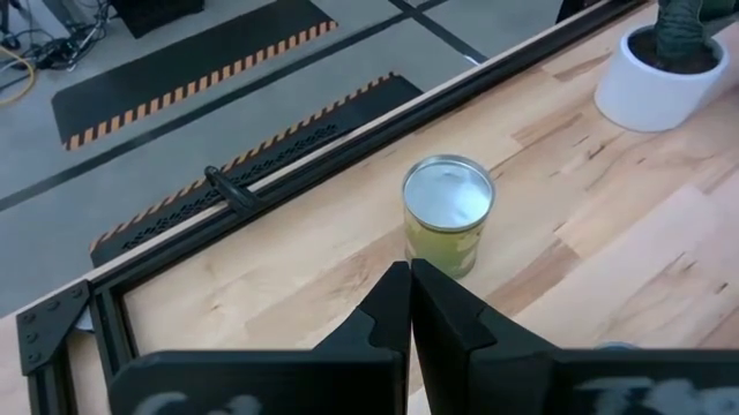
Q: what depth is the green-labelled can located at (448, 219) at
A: It's 26.5 cm away.
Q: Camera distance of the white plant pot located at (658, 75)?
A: I'd estimate 36.5 cm.
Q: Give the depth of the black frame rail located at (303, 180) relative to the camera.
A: That's 40.1 cm.
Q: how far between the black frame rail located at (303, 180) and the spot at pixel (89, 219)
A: Best guess: 157.5 cm.
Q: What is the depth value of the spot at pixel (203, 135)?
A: The camera is 172.1 cm from the spot at pixel (203, 135).
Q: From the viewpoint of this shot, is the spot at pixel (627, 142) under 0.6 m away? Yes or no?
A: yes
